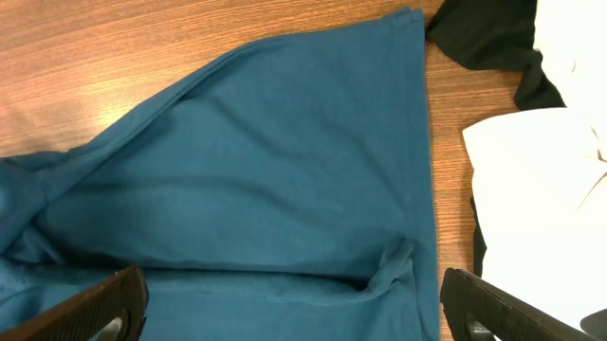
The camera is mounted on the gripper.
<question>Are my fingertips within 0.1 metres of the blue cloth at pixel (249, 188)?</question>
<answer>No</answer>
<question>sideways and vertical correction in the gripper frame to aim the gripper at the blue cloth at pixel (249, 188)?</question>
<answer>0.056 metres to the left; 0.085 metres down</answer>
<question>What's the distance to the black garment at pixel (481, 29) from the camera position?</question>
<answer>~0.269 metres</answer>
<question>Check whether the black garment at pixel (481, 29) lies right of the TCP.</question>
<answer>Yes</answer>
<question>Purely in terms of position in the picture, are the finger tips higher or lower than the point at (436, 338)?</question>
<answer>Higher</answer>
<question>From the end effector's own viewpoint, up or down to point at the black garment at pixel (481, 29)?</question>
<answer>Up</answer>
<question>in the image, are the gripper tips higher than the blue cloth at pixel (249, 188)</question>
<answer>No</answer>
